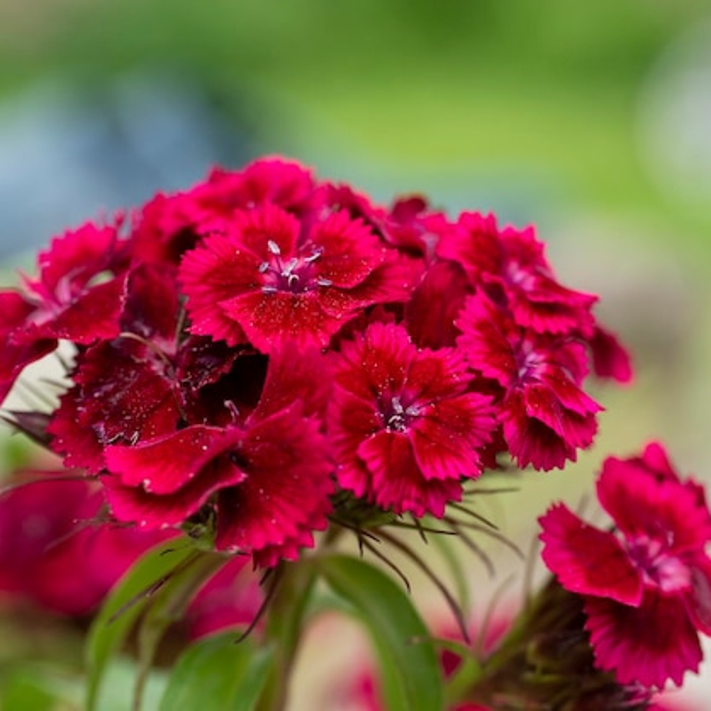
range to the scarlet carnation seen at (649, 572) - 22.7cm
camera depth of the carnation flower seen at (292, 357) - 21.3cm
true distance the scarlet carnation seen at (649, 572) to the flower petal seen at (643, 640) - 0.8cm
